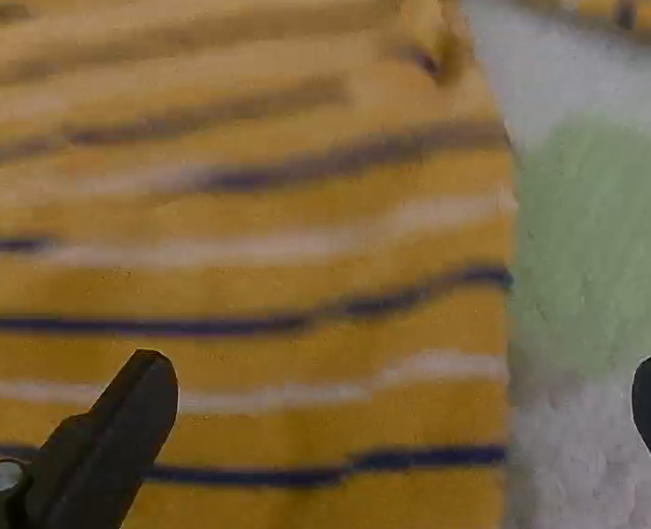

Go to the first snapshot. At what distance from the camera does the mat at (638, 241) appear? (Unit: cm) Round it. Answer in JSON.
{"value_cm": 15}

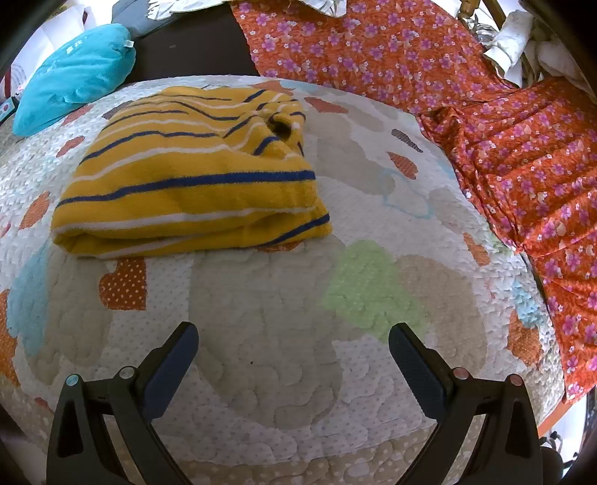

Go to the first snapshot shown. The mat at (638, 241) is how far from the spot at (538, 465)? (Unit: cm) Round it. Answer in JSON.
{"value_cm": 7}

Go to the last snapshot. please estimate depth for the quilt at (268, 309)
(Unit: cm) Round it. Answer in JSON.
{"value_cm": 14}

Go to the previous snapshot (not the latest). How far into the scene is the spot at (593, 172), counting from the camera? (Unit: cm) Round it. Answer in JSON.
{"value_cm": 16}

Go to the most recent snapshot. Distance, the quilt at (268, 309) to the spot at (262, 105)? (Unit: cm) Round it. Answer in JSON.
{"value_cm": 18}

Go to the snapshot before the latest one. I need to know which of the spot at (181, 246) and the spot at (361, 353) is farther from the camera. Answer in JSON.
{"value": "spot at (181, 246)"}

